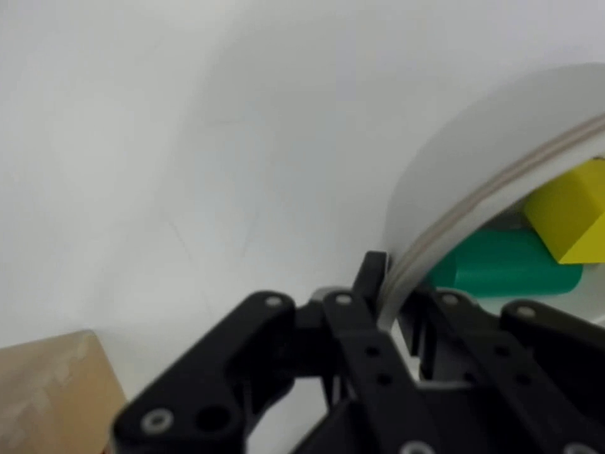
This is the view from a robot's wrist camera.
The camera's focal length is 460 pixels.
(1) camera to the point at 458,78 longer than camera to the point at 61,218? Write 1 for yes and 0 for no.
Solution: 0
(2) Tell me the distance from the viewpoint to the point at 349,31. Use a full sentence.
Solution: The distance from the camera to the point at 349,31 is 20.1 centimetres.
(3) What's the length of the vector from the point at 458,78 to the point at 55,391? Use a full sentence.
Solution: The actual distance between the point at 458,78 and the point at 55,391 is close to 23.6 centimetres.
